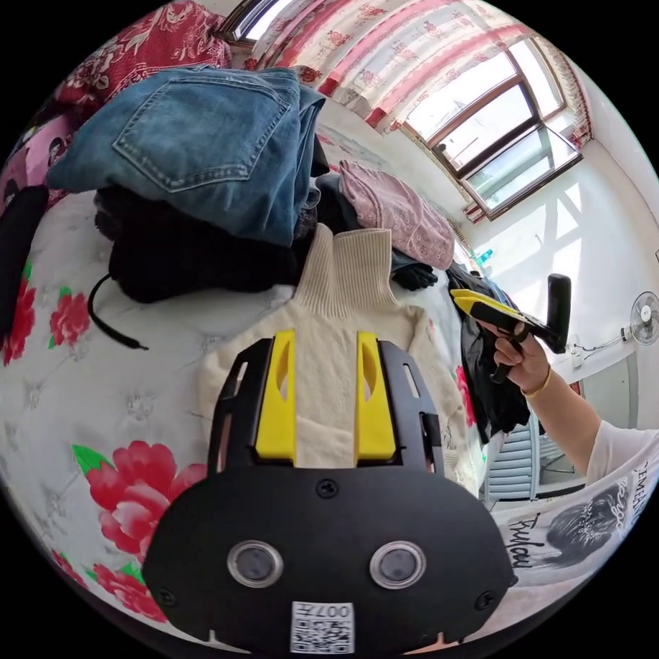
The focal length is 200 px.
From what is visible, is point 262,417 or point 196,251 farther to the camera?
point 196,251

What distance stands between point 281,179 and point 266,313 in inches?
7.79

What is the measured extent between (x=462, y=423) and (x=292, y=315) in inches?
21.18

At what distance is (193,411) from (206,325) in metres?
0.117

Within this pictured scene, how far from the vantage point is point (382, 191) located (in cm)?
39.8

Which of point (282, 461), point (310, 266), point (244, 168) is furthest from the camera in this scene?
point (310, 266)

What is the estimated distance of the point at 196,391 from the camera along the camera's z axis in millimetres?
212

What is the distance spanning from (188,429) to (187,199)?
24.3 centimetres

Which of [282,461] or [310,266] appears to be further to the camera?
[310,266]

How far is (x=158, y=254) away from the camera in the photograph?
0.185 m

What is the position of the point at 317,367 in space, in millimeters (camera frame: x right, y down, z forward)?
(-20, 61, 322)

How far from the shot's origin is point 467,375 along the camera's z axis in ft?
2.009

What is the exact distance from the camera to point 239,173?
0.136 meters

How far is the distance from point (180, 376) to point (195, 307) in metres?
0.099

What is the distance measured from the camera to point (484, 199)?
1676 millimetres

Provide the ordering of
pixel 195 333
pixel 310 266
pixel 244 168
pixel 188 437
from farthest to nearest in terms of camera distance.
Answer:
pixel 310 266, pixel 195 333, pixel 188 437, pixel 244 168

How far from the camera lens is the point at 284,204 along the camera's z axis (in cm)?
18.1

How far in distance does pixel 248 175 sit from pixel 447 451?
2.045ft

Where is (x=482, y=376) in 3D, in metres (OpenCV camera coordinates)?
(0.626, 0.188, 0.665)

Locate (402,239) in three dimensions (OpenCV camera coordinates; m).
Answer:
(0.162, -0.200, 0.403)

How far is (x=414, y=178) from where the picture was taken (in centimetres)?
154.8

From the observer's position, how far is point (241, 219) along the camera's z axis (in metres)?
0.166

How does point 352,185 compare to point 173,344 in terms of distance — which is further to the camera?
point 352,185
